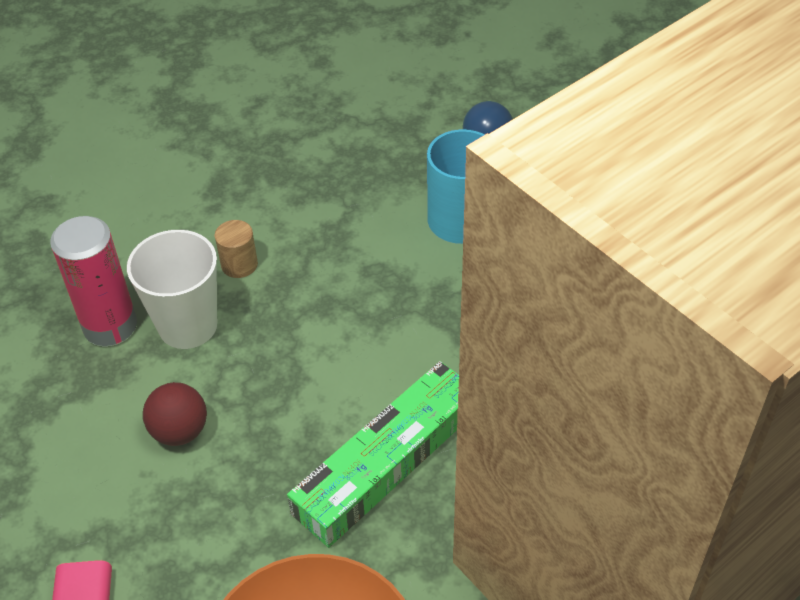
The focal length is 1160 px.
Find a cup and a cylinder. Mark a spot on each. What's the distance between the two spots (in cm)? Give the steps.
Cup: pixel (175, 273), depth ≈ 112.9 cm
Cylinder: pixel (236, 248), depth ≈ 114.7 cm
Offset across the image ≈ 6.2 cm
Depth offset = 114.7 - 112.9 = 1.8 cm
Distance = √(offset across the image² + depth offset²) = √(6.2² + 1.8²) = 6.5 cm
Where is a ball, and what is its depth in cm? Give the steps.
Pixel: (174, 414)
Edges: (143, 414), (206, 414)
Size in the image = 206 - 143 = 63 px
Real size ≈ 5.5 cm
Distance from the camera = focal length · real size / size in the image = 1160 · 5.5 / 63 = 101.3 cm
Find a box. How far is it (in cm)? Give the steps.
Pixel: (378, 457)
Edges: (361, 429), (405, 477)
Size in the image = √((405 - 361)² + (477 - 429)²) = 65 px
Real size ≈ 5.8 cm
Distance from the camera = focal length · real size / size in the image = 1160 · 5.8 / 65 = 103.5 cm
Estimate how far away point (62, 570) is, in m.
0.954
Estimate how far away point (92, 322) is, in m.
1.096
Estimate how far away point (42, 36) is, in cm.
144.4
